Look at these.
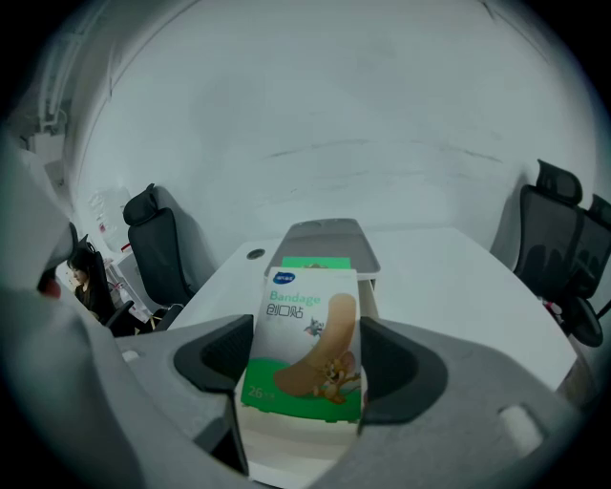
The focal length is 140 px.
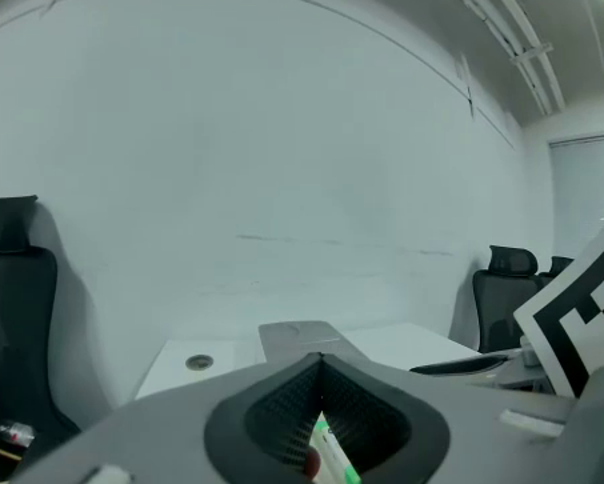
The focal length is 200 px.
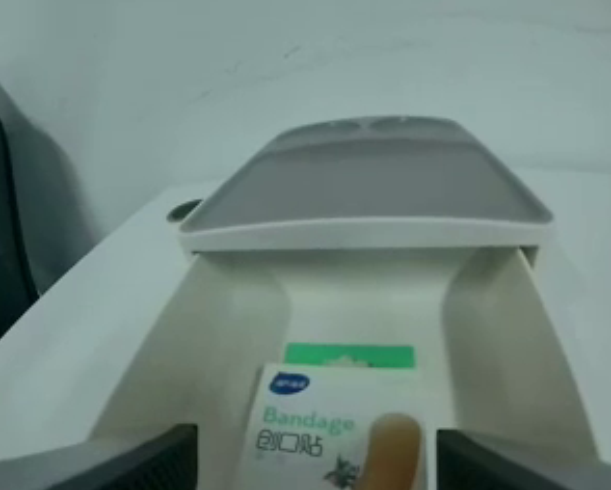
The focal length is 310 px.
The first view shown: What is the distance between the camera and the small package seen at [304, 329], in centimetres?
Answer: 8.2 cm
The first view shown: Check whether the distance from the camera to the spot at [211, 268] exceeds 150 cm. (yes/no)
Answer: No
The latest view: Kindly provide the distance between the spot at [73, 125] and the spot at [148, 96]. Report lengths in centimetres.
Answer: 19.6 cm
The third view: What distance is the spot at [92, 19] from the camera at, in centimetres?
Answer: 41.4 cm
